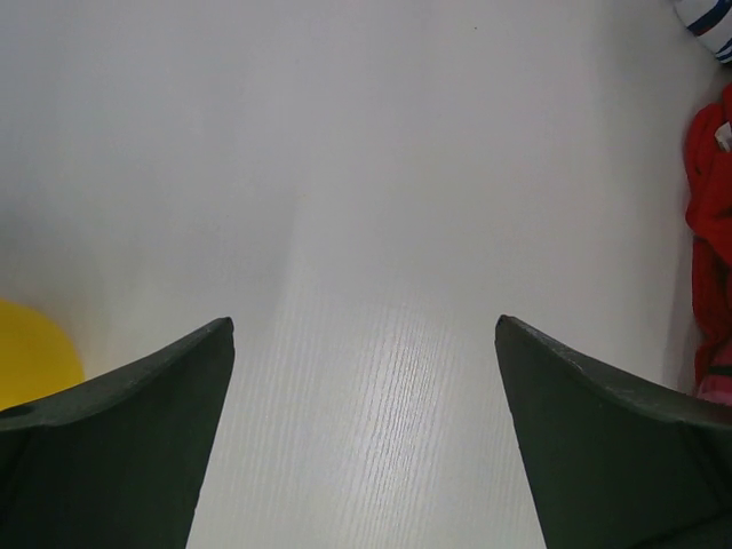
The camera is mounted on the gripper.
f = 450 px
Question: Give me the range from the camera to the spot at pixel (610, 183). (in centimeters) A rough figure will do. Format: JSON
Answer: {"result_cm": 35}

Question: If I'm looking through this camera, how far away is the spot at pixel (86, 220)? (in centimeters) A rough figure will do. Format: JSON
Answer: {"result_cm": 24}

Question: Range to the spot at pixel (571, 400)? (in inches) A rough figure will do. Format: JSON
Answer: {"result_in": 4}

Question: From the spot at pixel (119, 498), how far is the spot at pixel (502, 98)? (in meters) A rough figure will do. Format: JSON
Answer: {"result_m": 0.33}

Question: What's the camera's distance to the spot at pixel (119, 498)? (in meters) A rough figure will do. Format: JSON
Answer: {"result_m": 0.08}

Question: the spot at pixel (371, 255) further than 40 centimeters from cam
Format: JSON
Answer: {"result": false}

